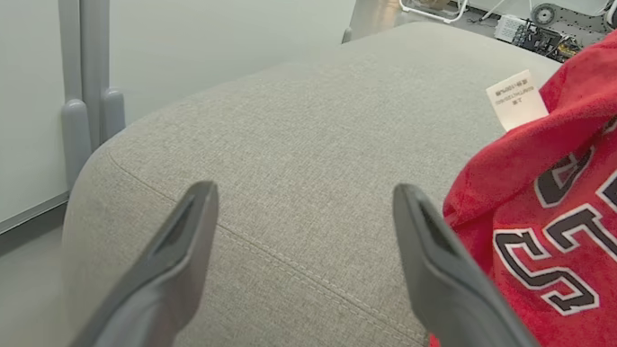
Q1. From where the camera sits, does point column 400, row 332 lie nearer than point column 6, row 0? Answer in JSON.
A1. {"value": true}

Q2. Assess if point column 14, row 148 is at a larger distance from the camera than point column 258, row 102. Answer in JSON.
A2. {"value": true}

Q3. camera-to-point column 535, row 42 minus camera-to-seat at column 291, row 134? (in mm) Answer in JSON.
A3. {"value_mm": 2208}

